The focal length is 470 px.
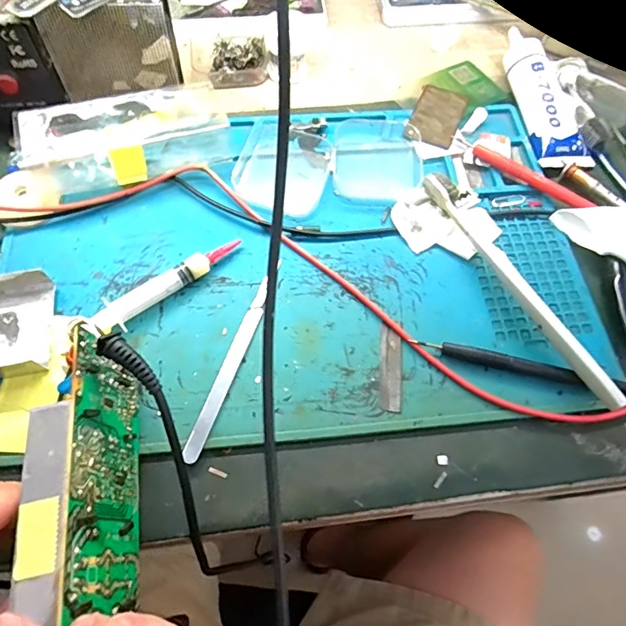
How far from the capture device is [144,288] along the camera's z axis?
285mm

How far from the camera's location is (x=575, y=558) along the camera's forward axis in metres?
1.644

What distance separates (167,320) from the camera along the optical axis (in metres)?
0.291

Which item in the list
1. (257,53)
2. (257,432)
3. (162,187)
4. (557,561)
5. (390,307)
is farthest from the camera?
(557,561)

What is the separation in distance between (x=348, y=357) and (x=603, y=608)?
170.4 centimetres

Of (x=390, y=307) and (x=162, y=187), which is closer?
(x=390, y=307)

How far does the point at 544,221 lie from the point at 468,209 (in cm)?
5.6

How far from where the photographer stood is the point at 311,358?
0.282 m

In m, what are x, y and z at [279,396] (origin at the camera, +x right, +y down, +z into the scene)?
(-0.019, 0.048, 0.271)

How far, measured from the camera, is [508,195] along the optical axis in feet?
1.114

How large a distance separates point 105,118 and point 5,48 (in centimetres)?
6.8

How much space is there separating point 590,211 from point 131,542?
0.339 m

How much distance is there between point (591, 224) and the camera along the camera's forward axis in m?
0.316

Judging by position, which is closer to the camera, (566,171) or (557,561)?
(566,171)

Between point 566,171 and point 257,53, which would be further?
point 257,53

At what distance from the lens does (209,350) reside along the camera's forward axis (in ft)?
0.924

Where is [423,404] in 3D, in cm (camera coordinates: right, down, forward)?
(6.3, 5.2, 27.0)

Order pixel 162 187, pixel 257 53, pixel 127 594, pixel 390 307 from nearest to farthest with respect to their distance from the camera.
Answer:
pixel 127 594
pixel 390 307
pixel 162 187
pixel 257 53

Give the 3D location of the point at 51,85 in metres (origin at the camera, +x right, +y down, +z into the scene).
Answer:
(-0.179, -0.156, 0.322)

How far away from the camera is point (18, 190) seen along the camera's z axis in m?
0.312

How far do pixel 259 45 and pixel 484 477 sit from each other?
14.39 inches

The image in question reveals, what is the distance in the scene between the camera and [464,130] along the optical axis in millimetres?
362

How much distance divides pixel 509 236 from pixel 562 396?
0.114 metres
